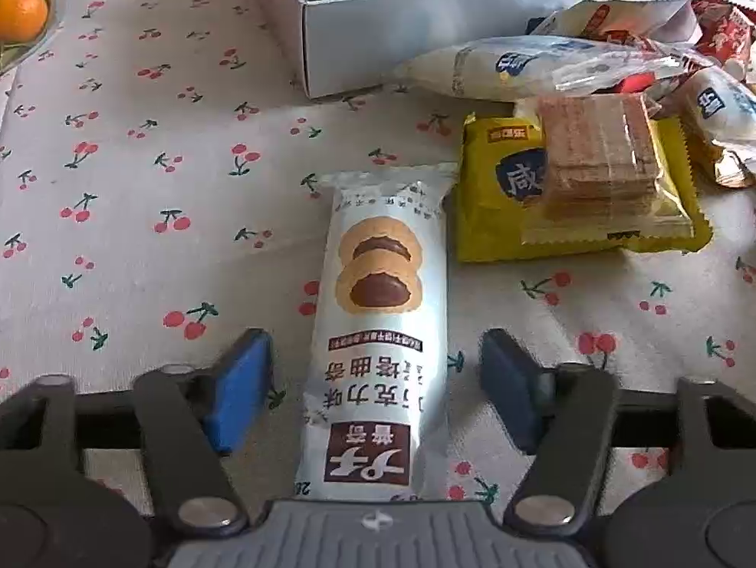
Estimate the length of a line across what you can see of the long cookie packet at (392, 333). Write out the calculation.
Actual span ≈ 3.4 cm
Edge pixels: (314, 324), (447, 340)
Span in pixels = √((447 - 314)² + (340 - 324)²) = 134 px
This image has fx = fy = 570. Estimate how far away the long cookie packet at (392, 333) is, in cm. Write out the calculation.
Distance = focal length · actual span / span in pixels = 570 · 3.4 / 134 = 14.5 cm
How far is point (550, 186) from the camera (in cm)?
15.8
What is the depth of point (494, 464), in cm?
13.5
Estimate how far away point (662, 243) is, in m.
0.168
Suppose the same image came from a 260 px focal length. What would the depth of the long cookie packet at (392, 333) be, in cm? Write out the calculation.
Distance = focal length · actual span / span in pixels = 260 · 3.4 / 134 = 6.6 cm
